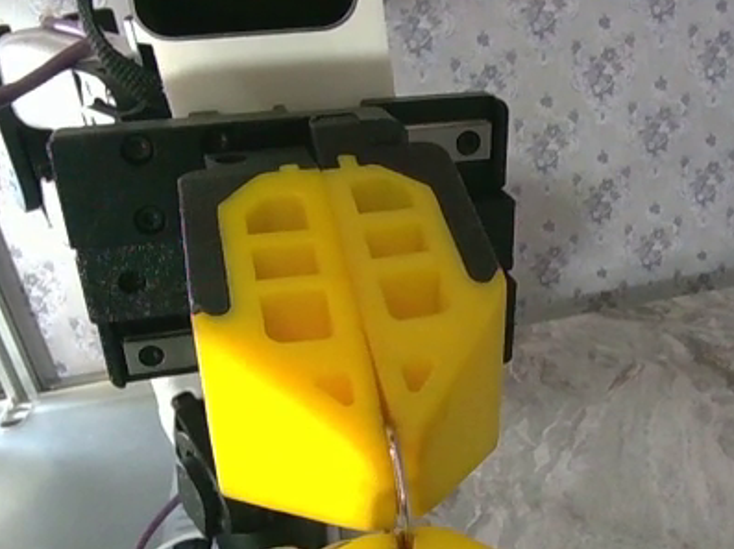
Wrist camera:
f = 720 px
- Give me the depth of pixel 670,163. Tell me briefly.
- Approximately 0.731m.
- What's the distance to pixel 111,111 from the camera position? Tell me briefly.
- Somewhere near 0.261m.
- What depth does the camera see pixel 707,329 at? Tell me briefly.
- I'd say 0.667m.
